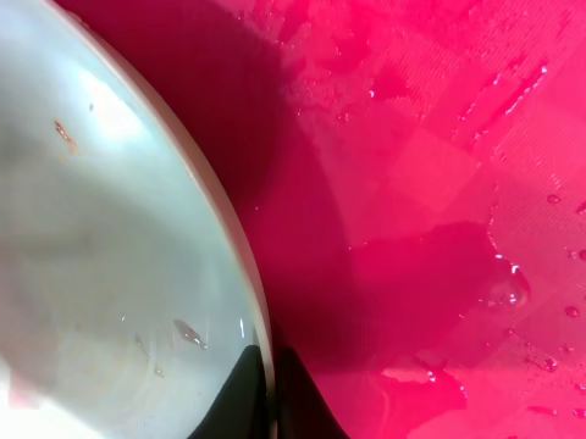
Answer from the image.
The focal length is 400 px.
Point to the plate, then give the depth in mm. x=67, y=245, 101 mm
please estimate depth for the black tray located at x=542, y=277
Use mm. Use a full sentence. I can't answer that: there isn't a black tray in the photo.
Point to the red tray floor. x=493, y=293
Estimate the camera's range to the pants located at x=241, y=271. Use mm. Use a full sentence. No pants in view, so I can't say.
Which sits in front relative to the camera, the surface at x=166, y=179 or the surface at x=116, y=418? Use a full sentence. Weighing the surface at x=166, y=179 against the surface at x=116, y=418 for camera distance, the nearer is the surface at x=166, y=179.
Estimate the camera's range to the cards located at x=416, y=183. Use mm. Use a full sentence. I don't see any cards in this image.
